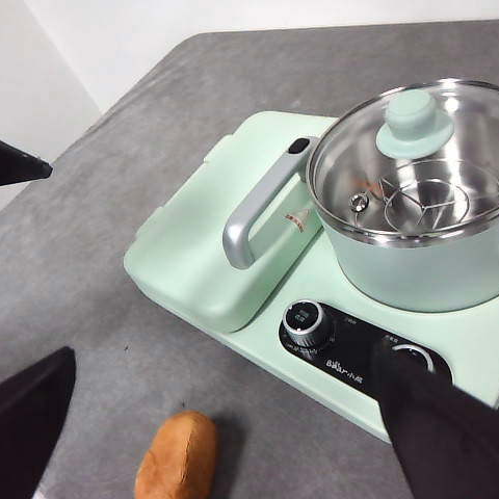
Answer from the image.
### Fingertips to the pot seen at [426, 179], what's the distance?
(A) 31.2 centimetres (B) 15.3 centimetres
A

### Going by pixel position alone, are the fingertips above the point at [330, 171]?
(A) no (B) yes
A

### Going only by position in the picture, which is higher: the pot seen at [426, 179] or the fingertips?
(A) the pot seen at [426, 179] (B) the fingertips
A

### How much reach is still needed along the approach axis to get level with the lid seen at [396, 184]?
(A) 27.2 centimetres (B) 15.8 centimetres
A

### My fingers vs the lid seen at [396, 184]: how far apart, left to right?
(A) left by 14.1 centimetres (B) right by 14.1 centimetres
B

